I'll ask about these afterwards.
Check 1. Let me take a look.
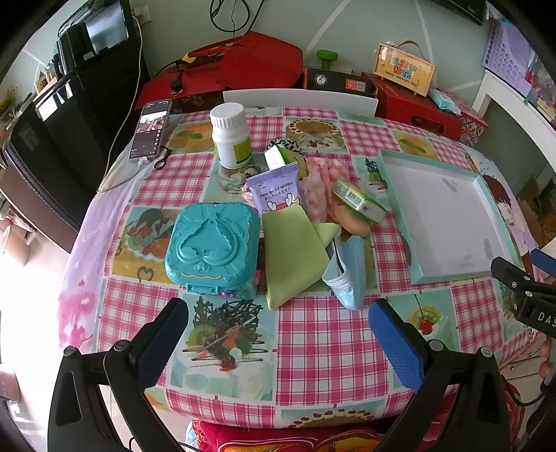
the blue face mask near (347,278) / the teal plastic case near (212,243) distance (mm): 117
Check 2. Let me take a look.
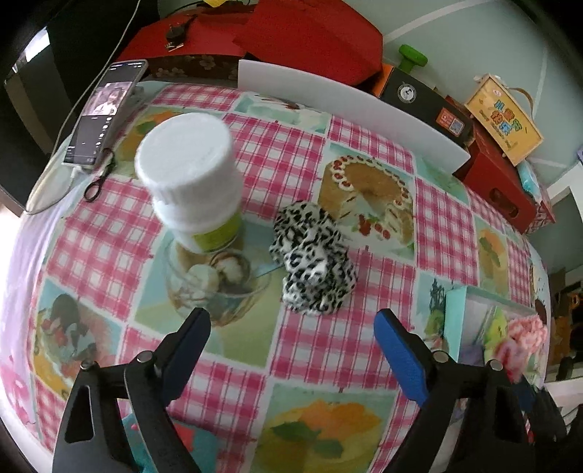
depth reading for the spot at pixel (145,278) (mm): 156
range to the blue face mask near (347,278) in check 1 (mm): 173
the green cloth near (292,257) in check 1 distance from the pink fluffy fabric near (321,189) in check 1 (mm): 102
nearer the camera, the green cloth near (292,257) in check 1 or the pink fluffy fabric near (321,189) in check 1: green cloth
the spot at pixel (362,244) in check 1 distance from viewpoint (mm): 236
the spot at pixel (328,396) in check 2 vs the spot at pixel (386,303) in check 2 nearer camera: spot at pixel (328,396) in check 2
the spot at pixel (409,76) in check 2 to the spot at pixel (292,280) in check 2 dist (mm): 314
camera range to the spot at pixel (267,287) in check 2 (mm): 174
